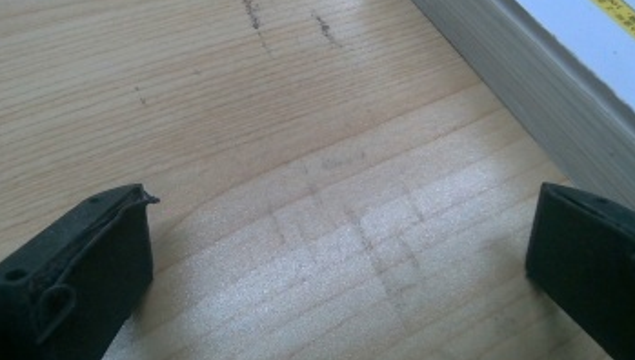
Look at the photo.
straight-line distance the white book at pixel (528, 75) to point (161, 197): 0.105 m
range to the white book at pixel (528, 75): 0.109 m
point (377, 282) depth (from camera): 0.098 m
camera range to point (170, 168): 0.109 m
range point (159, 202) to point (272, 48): 0.062 m
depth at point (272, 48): 0.129 m
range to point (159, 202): 0.105 m
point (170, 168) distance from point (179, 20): 0.058 m
